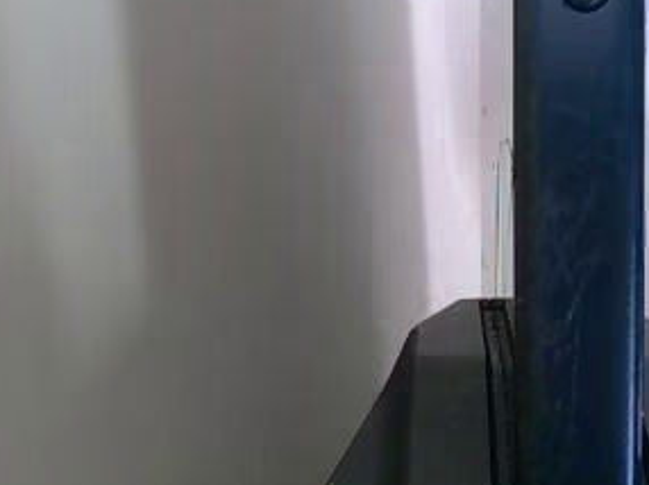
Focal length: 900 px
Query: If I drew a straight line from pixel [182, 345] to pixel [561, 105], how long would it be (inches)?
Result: ~2 inches
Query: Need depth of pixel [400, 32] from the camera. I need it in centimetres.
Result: ~15 centimetres
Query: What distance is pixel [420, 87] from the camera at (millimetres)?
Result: ~156 millimetres
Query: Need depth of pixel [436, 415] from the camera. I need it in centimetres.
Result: ~7 centimetres
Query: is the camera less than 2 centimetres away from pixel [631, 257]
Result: No
